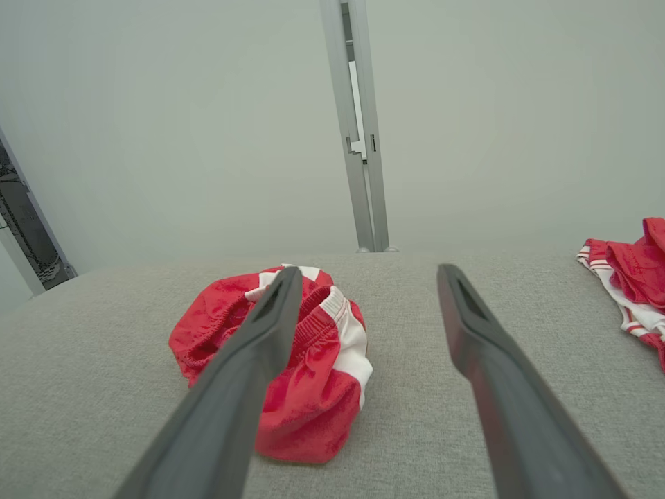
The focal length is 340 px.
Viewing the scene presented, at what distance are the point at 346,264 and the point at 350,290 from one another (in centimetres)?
7.8

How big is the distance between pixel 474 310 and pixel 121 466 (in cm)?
29.5

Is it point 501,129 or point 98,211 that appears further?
point 98,211

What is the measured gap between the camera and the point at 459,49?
607mm

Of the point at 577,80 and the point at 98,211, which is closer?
the point at 577,80

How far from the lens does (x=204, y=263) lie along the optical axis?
0.581 metres

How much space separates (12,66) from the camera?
2.934ft

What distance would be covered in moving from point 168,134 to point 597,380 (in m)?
0.941

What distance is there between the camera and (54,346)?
417 millimetres

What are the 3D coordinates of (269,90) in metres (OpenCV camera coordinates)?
(-0.134, -0.341, 0.740)

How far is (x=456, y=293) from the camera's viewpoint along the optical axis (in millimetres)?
91

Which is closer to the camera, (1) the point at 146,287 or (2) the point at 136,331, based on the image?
(2) the point at 136,331

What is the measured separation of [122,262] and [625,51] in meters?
1.345

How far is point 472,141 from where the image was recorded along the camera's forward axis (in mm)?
668

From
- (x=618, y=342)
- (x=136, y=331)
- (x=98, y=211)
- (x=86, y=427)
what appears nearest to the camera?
(x=618, y=342)

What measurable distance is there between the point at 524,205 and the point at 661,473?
1.971 ft

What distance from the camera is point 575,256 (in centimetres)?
41.0

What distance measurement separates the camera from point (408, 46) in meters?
0.630

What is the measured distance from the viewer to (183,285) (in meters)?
0.508

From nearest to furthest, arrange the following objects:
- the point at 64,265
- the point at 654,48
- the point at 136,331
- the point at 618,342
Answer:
the point at 618,342 → the point at 136,331 → the point at 654,48 → the point at 64,265

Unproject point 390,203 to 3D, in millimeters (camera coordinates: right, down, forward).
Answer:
(133, -105, 775)

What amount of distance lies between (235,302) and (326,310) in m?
0.090

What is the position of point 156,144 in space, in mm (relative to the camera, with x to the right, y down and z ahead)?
(-440, -263, 878)
